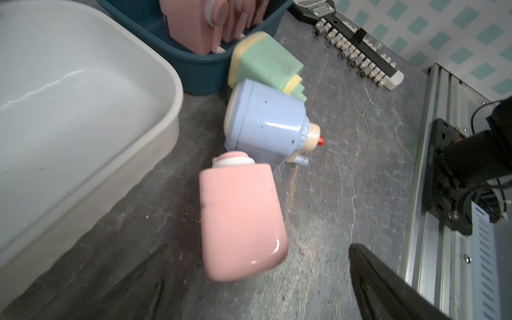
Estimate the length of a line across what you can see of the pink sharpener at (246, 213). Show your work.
Real span: about 5.1 cm
Edge pixels: (201, 221), (280, 208)
Span in pixels = sqrt((280 - 201)^2 + (221 - 208)^2) = 80 px
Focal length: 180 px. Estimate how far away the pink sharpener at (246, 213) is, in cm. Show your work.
Depth = focal length * real span / span in pixels = 180 * 5.1 / 80 = 11.5 cm
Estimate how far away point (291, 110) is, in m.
0.144
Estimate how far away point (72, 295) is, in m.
0.133
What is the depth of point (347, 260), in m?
0.197
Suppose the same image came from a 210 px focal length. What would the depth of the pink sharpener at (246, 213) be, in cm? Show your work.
Depth = focal length * real span / span in pixels = 210 * 5.1 / 80 = 13.4 cm
